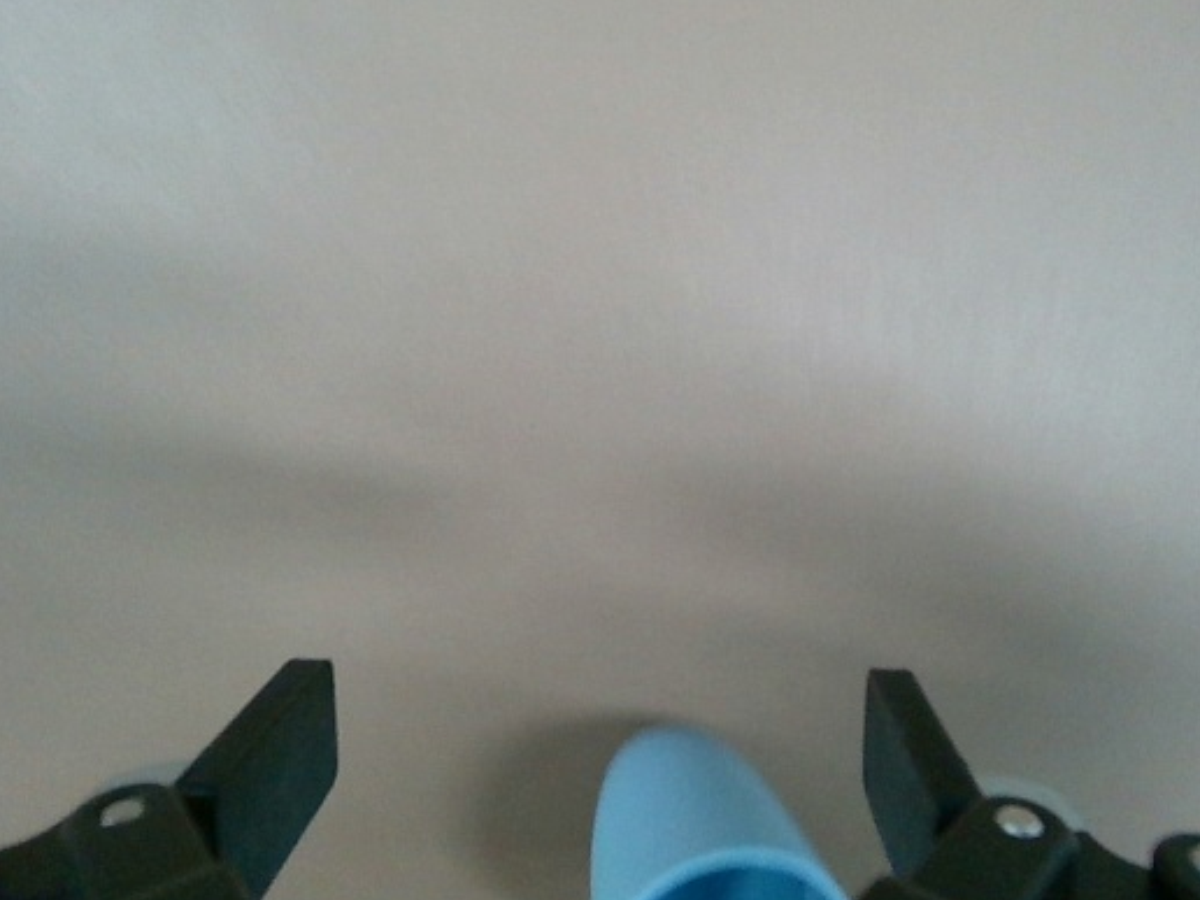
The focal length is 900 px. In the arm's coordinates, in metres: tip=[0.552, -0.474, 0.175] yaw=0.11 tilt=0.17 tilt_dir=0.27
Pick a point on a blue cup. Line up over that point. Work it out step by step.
Blue cup: pixel (694, 845)
Where the gripper would land: (554, 516)
Offset right in the picture ≈ 0.033 m
Offset up in the picture ≈ -0.081 m
Picture right, in the arm's axes = (cos(yaw), sin(yaw)) = (cos(0.11), sin(0.11)) = (0.994, 0.110)
Picture up, in the arm's axes = (-sin(yaw), cos(yaw)) = (-0.110, 0.994)
Move = offset right * picture right + offset up * picture up = 0.033 * (0.994, 0.110) + (-0.081) * (-0.110, 0.994) = (0.042, -0.077) m
New position = tip + move = (0.552, -0.474) + (0.042, -0.077) = (0.594, -0.551) m
Length of the move = sqrt(0.042^2 + (-0.077)^2) = 0.088 m
Already lined up (within 0.02 m)? 0.088 >= 0.02, so no
